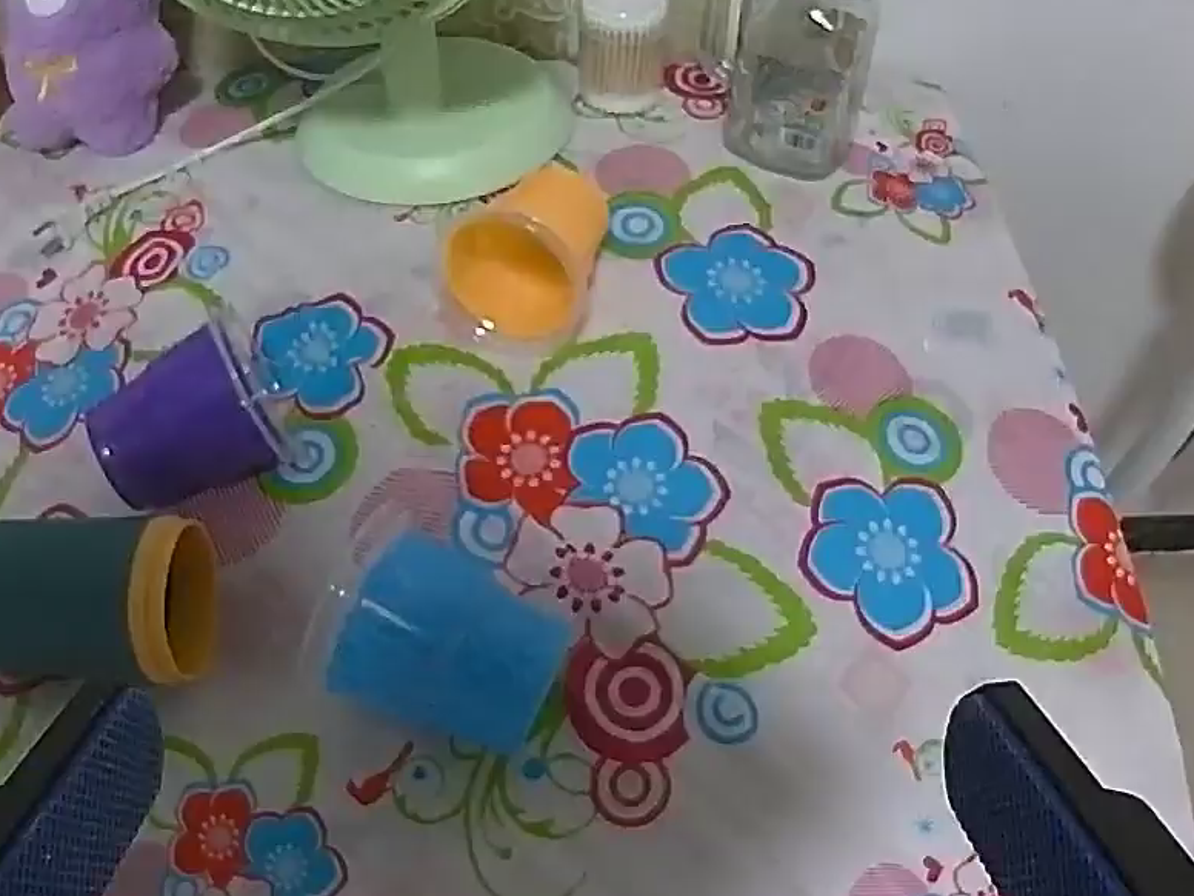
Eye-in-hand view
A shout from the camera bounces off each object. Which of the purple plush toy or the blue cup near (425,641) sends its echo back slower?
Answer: the purple plush toy
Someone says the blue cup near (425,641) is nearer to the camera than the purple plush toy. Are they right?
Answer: yes
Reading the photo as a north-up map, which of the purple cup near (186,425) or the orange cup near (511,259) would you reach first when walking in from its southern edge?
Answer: the purple cup
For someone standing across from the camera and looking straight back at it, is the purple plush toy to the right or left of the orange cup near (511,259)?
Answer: right
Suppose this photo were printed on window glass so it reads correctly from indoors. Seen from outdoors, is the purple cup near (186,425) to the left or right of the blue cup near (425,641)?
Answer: right
